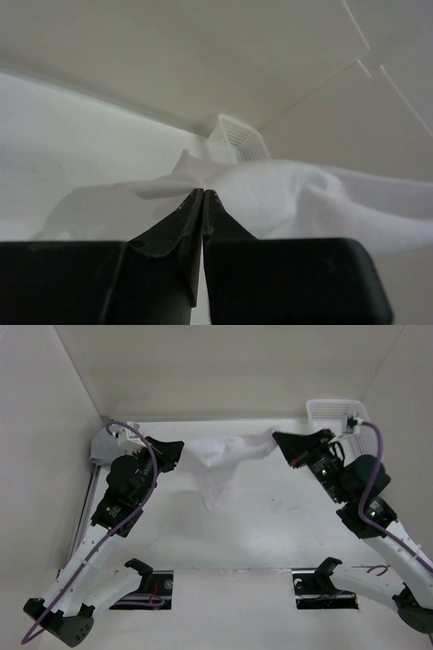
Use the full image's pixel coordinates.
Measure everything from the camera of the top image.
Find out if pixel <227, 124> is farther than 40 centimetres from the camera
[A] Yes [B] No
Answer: [A] Yes
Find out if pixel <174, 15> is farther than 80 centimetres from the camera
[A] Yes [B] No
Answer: [B] No
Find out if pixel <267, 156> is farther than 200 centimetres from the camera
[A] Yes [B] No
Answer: [B] No
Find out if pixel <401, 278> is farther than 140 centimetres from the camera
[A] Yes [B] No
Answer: [B] No
